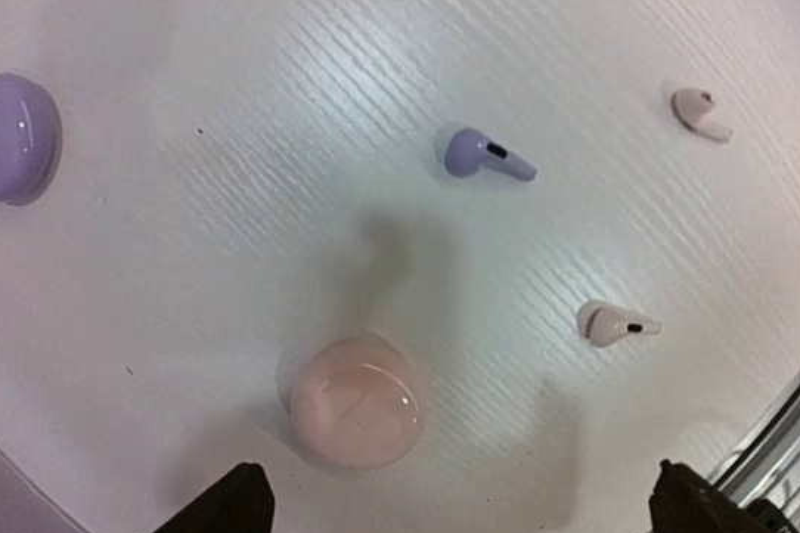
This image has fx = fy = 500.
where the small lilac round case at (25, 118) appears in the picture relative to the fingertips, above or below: above
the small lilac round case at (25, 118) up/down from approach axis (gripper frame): up by 71mm
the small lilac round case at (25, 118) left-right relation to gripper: left
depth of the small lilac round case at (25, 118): 134mm
